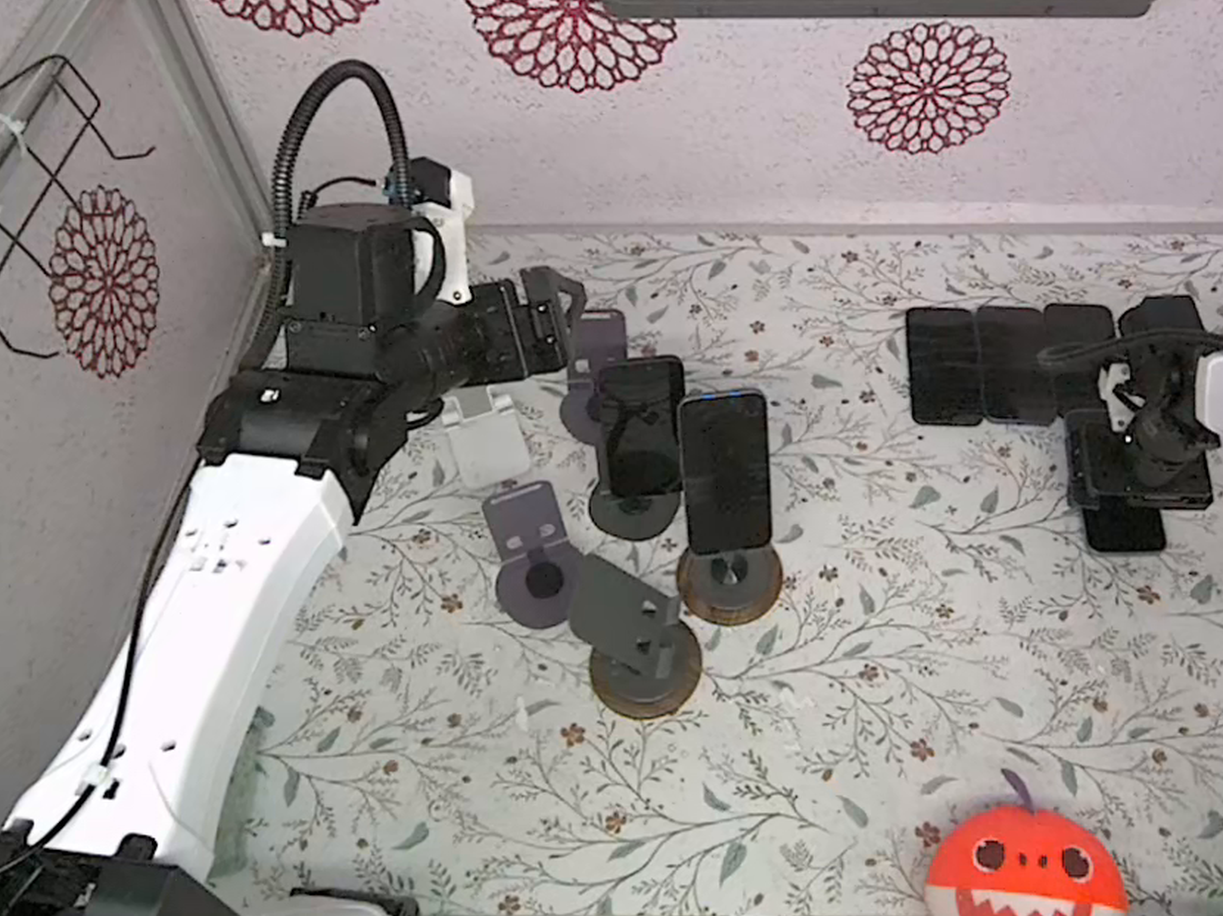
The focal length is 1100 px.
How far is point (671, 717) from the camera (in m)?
0.890
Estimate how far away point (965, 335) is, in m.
1.145
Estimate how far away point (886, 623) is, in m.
0.945
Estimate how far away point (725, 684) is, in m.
0.911
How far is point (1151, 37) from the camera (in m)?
1.104
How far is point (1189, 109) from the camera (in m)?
1.171
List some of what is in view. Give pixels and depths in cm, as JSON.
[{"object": "black smartphone", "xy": [945, 382], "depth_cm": 110.2}, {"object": "red shark plush toy", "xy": [1018, 887], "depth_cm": 73.2}, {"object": "middle phone on stand", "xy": [730, 435], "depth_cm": 85.8}]
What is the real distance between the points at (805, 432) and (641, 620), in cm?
27.8
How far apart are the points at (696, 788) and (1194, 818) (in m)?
0.383
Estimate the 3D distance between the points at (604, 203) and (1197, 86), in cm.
65.6
